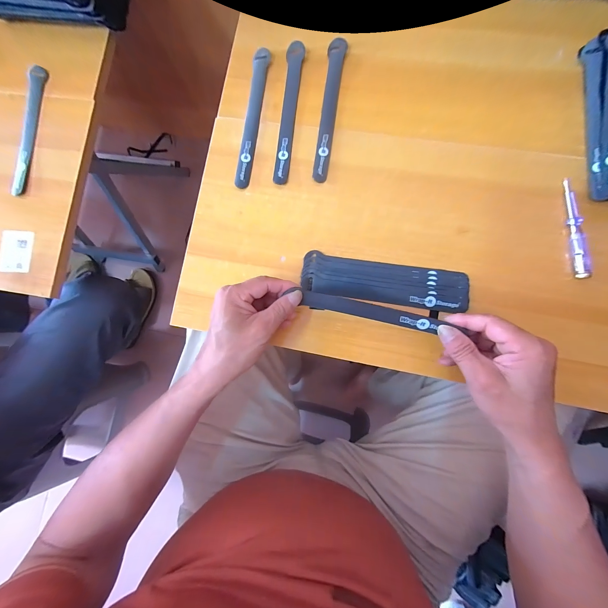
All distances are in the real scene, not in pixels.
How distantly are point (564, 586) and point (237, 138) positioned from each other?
1.924 ft

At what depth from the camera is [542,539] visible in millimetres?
235

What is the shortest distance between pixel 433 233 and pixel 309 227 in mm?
159

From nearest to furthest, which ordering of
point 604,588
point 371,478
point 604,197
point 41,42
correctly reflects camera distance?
point 604,588 < point 604,197 < point 371,478 < point 41,42

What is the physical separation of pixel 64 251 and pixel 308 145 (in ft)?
1.25

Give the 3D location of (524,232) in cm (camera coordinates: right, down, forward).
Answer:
(27.2, -8.8, 31.9)

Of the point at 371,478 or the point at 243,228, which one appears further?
the point at 371,478

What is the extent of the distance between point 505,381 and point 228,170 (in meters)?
0.40

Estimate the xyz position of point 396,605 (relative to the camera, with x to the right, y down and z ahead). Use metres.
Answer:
(0.083, 0.270, 0.232)

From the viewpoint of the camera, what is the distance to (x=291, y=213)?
1.151ft

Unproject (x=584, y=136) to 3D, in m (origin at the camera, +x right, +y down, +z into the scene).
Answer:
(0.344, -0.205, 0.317)

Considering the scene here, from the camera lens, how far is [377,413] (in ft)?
2.62

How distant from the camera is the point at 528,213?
319 mm

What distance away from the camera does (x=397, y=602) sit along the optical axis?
23.5 cm

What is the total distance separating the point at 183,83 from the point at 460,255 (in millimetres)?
985

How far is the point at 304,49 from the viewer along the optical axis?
355mm

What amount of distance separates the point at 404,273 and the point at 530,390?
167mm

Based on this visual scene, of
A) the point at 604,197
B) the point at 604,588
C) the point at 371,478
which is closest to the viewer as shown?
the point at 604,588

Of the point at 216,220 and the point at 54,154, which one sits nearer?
the point at 216,220

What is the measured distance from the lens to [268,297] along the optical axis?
1.030 feet

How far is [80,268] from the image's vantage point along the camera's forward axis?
2.818 ft

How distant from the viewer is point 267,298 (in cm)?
31.4

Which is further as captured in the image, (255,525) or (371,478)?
(371,478)
